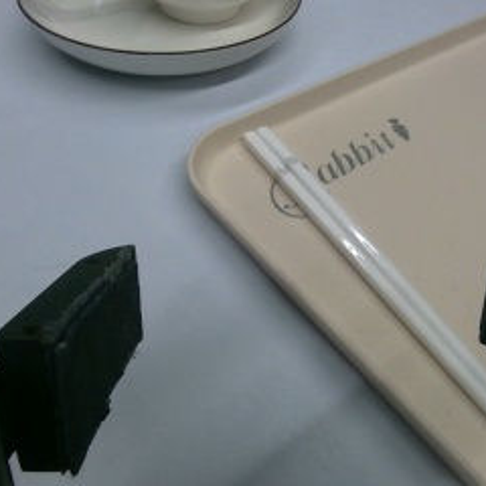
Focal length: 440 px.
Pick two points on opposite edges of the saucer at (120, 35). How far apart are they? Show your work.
Actual size ≈ 13.6 cm
Opposite edges: (45, 37), (280, 37)
Apparent size = 280 − 45 = 235 px
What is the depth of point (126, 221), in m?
0.20
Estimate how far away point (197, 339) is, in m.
0.17
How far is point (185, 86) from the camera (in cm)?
27.4
